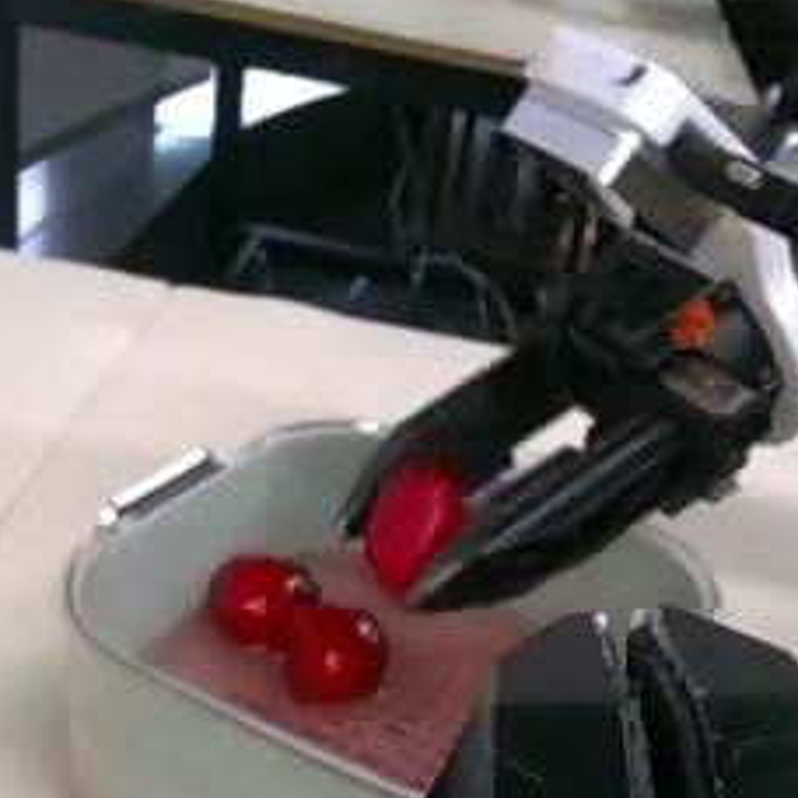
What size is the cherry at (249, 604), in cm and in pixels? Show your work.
True size ≈ 2.5 cm
Edge pixels: (227, 634), (283, 562)
Apparent size = sqrt((283 - 227)^2 + (634 - 562)^2) = 91 px
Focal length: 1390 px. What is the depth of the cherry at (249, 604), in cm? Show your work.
Depth = focal length * true size / apparent size = 1390 * 2.5 / 91 = 38.2 cm
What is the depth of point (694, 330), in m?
0.320
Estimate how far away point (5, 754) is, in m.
0.389
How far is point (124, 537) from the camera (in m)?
0.362
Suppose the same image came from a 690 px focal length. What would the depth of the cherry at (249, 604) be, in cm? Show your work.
Depth = focal length * true size / apparent size = 690 * 2.5 / 91 = 19.0 cm
